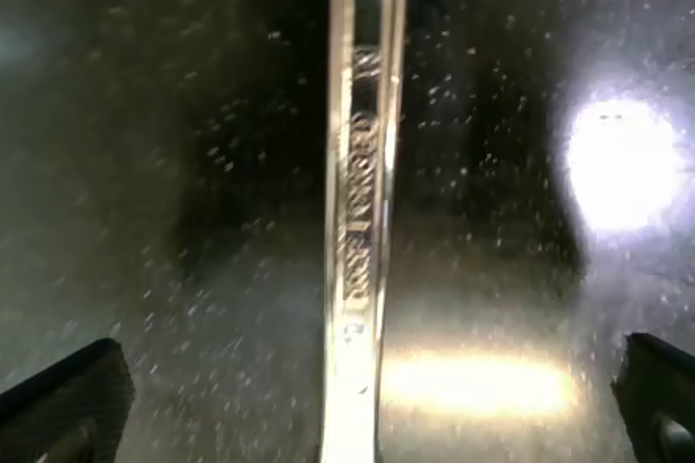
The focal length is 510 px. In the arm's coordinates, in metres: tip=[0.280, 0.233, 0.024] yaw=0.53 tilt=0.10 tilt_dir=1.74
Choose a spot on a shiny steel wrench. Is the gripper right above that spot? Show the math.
Shiny steel wrench: pixel (362, 135)
Going straight down, the gripper lands at: (363, 309)
Offset right in the image ≈ 0.000 m
Offset up in the image ≈ 0.041 m
Image right, in the arm's axes = (cos(yaw), sin(yaw)) = (cos(0.53), sin(0.53)) = (0.863, 0.506)
Image up, in the arm's axes = (-sin(yaw), cos(yaw)) = (-0.506, 0.863)
Move = offset right × image right + offset up × image up = 0.000 × (0.863, 0.506) + 0.041 × (-0.506, 0.863) = (-0.021, 0.035) m
New position = tip + move = (0.280, 0.233) + (-0.021, 0.035) = (0.259, 0.268) m
Distance to move = √((-0.021)² + 0.035²) = 0.041 m
Lined up (within 0.02 m)? 0.041 ≥ 0.02, so no
